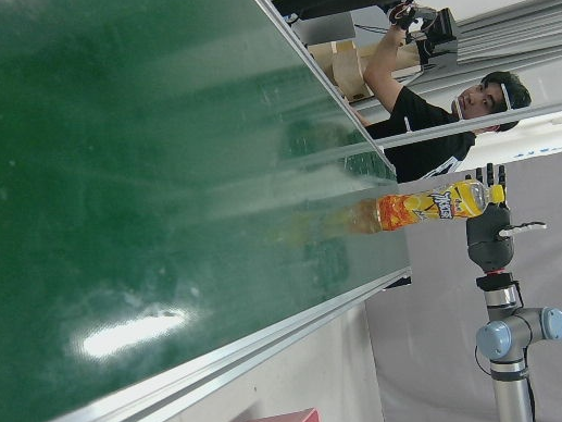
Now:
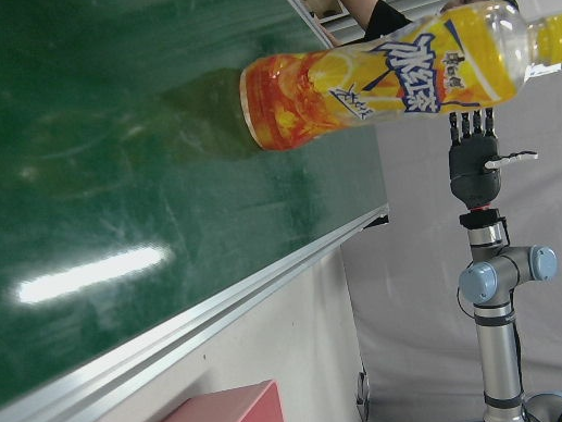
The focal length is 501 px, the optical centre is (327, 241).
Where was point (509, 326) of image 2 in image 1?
[523, 382]
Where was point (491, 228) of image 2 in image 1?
[506, 291]
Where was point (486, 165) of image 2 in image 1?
[500, 234]
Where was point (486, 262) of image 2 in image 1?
[501, 321]
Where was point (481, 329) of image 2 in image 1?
[497, 384]
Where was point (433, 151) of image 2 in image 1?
[452, 220]
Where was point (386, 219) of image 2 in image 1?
[409, 280]
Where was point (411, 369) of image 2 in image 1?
out of view
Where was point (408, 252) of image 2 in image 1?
[428, 313]
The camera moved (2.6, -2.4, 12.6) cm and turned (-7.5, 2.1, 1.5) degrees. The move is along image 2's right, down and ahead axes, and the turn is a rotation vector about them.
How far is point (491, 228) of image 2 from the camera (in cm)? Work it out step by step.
In image 1: (506, 291)
Lens distortion: small
Corrected for the turn = (506, 291) rotated by (7.5, -2.1, -1.5) degrees = (485, 221)
Disparity in y = 221 - 228 = -7 px, too small to triangulate
Depth by eye: about 110.5 cm
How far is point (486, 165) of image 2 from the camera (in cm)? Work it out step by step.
In image 1: (500, 234)
Lens distortion: small
Corrected for the turn = (500, 234) rotated by (7.5, -2.1, -1.5) degrees = (480, 164)
Disparity in x = 480 - 486 = -6 px, too small to triangulate
Depth by eye: about 108.3 cm
